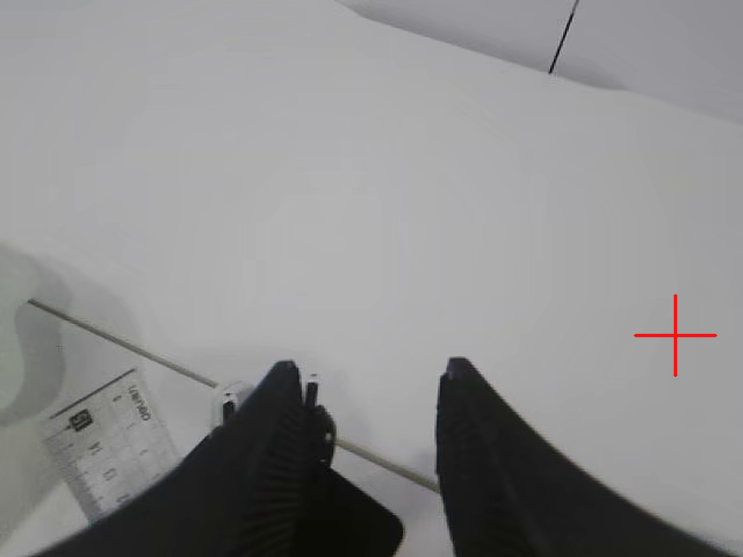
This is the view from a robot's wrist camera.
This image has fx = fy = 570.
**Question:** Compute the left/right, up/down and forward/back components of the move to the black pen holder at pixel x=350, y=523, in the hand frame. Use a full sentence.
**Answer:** Relative to the gripper's fingertips, the black pen holder at pixel x=350, y=523 is positioned 0.6 centimeters left, 8.9 centimeters down and 3.9 centimeters forward.

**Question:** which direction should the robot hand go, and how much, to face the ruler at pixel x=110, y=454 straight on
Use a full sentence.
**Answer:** Aligning the claw with the ruler at pixel x=110, y=454 in the tool frame takes 7.5 centimeters left and 4.9 centimeters down.

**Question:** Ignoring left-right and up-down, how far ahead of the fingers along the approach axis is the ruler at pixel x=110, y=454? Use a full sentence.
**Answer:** Along the gripper's pointing direction, the ruler at pixel x=110, y=454 lies ahead of the fingertips by 3.1 centimeters.

